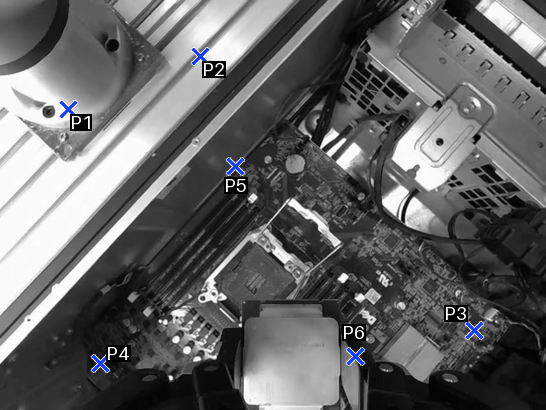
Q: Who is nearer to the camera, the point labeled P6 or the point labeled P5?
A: The point labeled P6.
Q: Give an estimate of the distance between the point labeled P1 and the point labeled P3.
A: 457 millimeters.
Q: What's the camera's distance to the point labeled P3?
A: 330 millimeters.
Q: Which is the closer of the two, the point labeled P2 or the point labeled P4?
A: The point labeled P4.
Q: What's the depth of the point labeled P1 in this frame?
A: 334 millimeters.
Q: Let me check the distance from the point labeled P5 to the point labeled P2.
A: 137 millimeters.
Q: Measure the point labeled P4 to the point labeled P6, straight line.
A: 277 millimeters.
